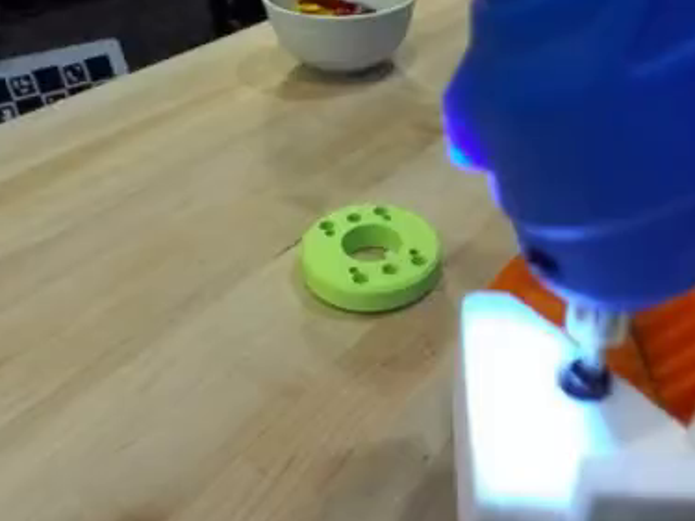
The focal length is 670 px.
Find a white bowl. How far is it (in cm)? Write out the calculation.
Location: (338, 43)
Opposite edges: (269, 19), (410, 19)
Apparent span = 410 − 269 = 141 px
Actual span ≈ 13.1 cm
Distance = focal length × actual span / apparent span = 670 × 13.1 / 141 = 62.2 cm
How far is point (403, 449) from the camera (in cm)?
33.1
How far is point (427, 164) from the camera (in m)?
0.54
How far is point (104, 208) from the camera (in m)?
0.48
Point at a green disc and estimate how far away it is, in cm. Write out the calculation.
Location: (371, 243)
Opposite edges: (303, 257), (440, 257)
Apparent span = 440 − 303 = 137 px
Actual span ≈ 8.5 cm
Distance = focal length × actual span / apparent span = 670 × 8.5 / 137 = 41.6 cm
